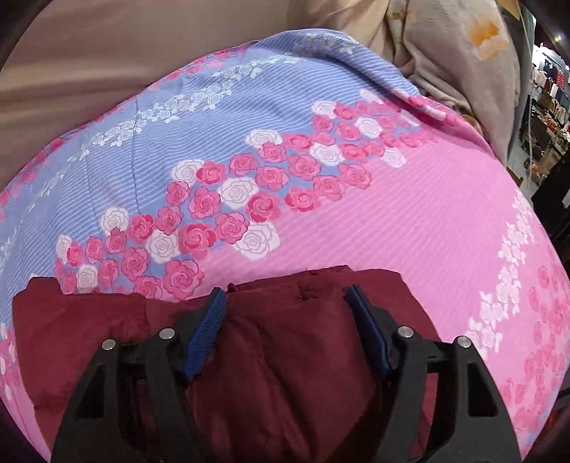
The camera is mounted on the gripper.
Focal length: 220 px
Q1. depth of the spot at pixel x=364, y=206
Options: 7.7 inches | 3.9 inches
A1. 7.7 inches

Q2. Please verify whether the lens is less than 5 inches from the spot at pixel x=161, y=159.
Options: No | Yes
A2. No

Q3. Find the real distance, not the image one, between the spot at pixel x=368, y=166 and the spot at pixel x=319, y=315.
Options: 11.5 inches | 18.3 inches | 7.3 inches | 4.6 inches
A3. 7.3 inches

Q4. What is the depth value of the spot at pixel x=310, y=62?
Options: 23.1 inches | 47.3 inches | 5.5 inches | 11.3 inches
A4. 11.3 inches

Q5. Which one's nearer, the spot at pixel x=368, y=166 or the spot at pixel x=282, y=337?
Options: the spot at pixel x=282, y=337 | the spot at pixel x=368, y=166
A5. the spot at pixel x=282, y=337

